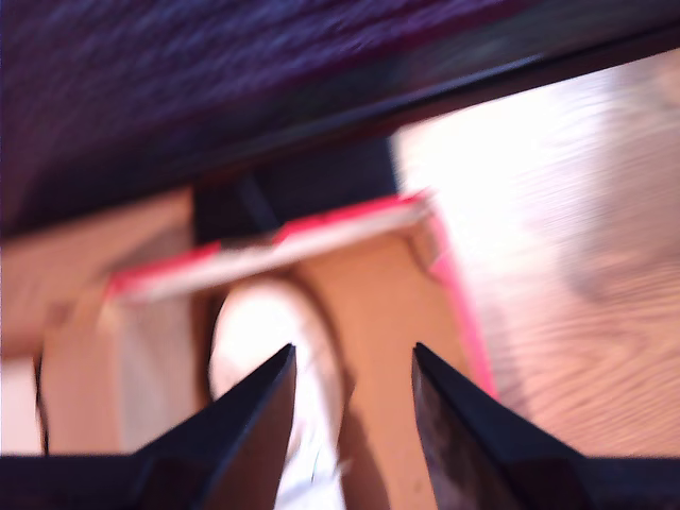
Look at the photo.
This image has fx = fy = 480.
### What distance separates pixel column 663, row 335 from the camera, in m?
about 0.308 m

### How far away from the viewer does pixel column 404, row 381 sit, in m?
about 0.351 m

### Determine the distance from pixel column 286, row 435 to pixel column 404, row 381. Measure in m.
about 0.246 m

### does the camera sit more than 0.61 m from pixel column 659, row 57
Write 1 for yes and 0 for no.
0

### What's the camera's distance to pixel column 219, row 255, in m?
about 0.285 m

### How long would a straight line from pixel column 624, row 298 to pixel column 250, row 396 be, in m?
about 0.298 m

